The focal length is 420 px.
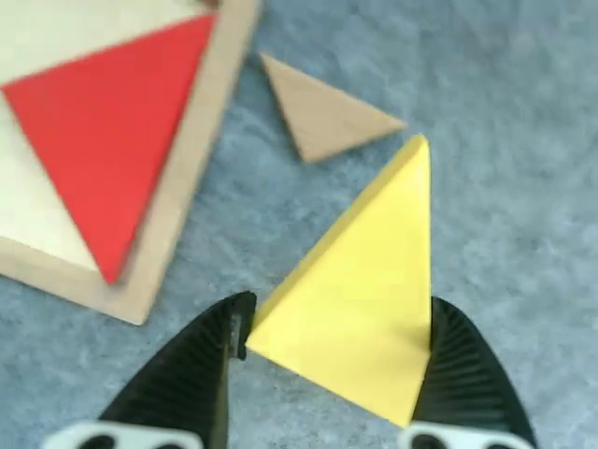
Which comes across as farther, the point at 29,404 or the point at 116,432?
the point at 29,404

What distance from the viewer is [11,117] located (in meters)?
0.134

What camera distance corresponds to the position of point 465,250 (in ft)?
0.476

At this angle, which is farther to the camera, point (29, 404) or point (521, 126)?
point (29, 404)

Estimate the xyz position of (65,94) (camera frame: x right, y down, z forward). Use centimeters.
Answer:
(-7.2, -3.8, 12.4)

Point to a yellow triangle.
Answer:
(360, 281)

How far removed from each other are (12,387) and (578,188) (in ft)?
0.755

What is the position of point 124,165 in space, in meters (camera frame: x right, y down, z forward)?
(-0.057, -0.019, 0.131)

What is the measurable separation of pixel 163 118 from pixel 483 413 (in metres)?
0.112

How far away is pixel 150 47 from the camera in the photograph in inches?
4.66

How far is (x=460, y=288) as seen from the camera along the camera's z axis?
0.151 metres

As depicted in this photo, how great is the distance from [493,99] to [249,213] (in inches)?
3.34

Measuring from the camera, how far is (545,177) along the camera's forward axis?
0.440ft

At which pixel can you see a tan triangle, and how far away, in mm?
(322, 116), 123 mm

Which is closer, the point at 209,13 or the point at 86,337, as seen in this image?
the point at 209,13

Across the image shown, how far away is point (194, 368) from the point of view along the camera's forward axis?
0.298ft

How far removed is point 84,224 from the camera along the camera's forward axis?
0.454ft

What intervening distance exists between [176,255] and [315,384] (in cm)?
7.5

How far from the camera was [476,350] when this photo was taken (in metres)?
0.096
